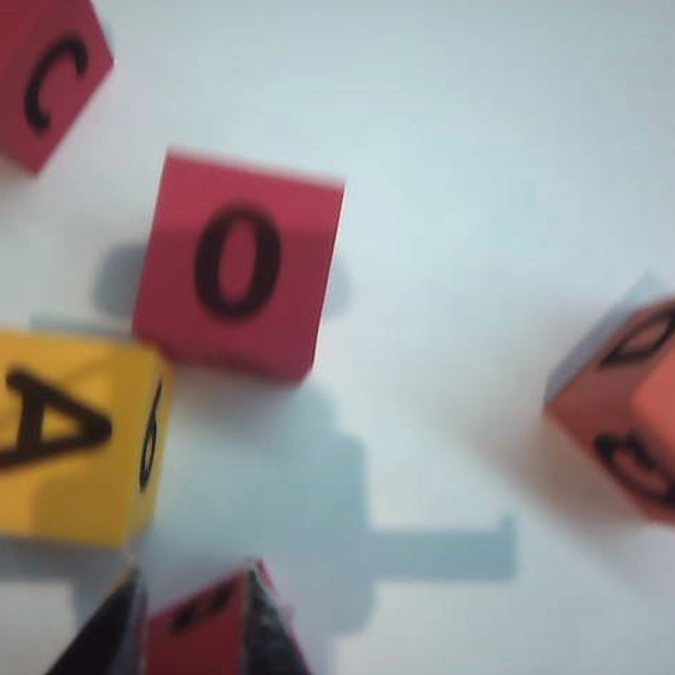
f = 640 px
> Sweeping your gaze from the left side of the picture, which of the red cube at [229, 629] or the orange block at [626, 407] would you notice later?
the orange block
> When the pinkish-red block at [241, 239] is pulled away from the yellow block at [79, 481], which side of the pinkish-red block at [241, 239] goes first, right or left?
right
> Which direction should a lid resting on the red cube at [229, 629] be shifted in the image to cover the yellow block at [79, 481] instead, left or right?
left
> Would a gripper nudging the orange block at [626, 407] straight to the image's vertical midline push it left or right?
left
